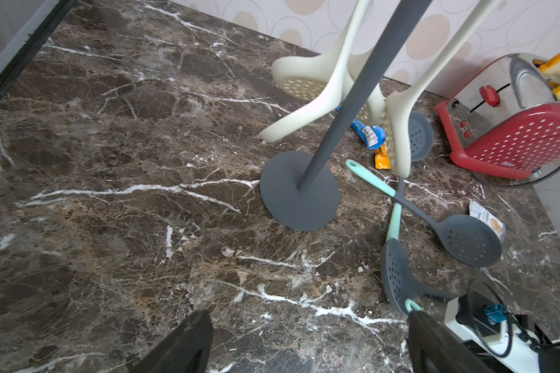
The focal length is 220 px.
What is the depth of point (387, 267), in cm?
31.3
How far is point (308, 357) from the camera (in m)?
0.28
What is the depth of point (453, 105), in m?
0.55
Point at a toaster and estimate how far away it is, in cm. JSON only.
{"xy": [512, 128], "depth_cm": 43.4}
